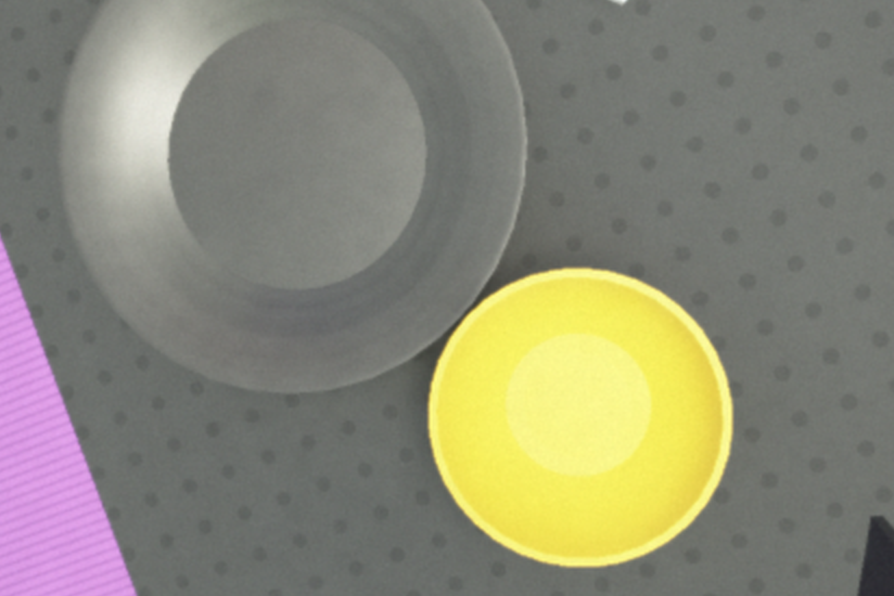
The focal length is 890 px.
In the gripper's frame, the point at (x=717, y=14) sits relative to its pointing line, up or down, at 5.2 cm up.
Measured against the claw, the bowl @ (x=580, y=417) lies right.
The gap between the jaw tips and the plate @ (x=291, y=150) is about 33.6 cm.
